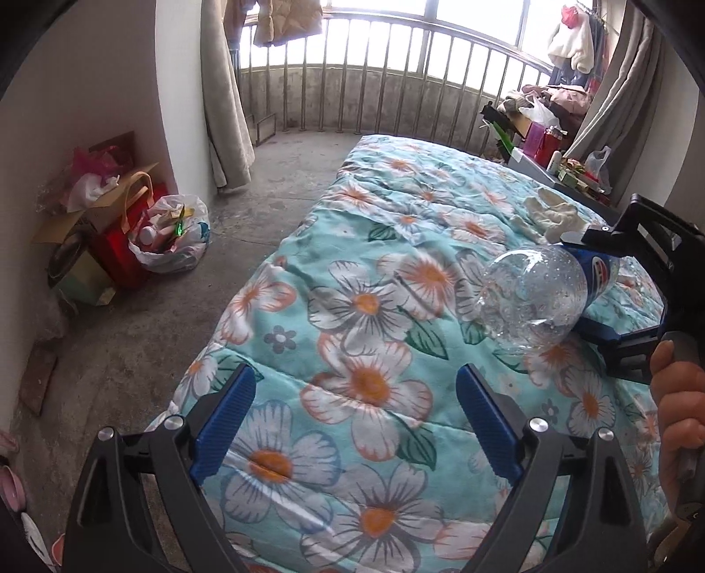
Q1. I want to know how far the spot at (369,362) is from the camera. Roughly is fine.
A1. 6 inches

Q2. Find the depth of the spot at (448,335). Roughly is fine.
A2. 6 inches

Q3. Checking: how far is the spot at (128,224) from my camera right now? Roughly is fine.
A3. 25 inches

